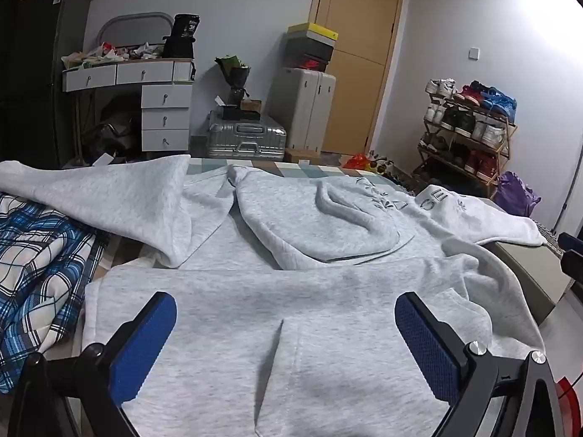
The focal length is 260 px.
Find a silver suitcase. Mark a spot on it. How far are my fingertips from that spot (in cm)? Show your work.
Where the fingertips would meet: pixel (286, 292), depth: about 13.1 cm
Silver suitcase: pixel (260, 139), depth: about 151.8 cm
Forward = object depth - fingertip depth = 151.8 - 13.1 = 138.7 cm
Right of the fingertips: about -15.8 cm
Down from the fingertips: about -55.2 cm
Distance = sqrt(forward^2 + right^2 + down^2) = sqrt(138.7^2 + (-15.8)^2 + (-55.2)^2) = 150.1 cm
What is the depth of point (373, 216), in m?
0.42
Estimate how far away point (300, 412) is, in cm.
16.6
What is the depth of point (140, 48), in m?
1.25
